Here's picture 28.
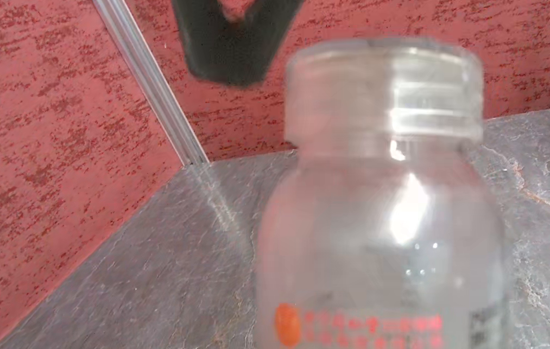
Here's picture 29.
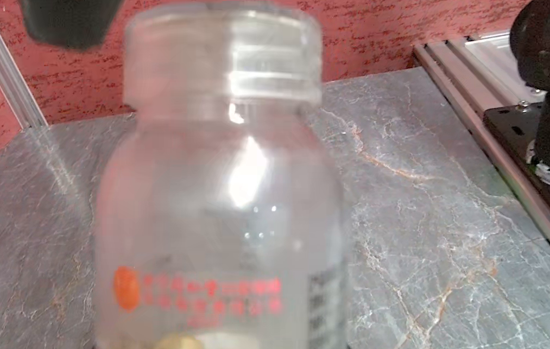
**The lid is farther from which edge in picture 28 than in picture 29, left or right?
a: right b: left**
b

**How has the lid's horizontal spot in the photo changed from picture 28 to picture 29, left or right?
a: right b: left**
b

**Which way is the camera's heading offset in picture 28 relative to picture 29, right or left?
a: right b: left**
b

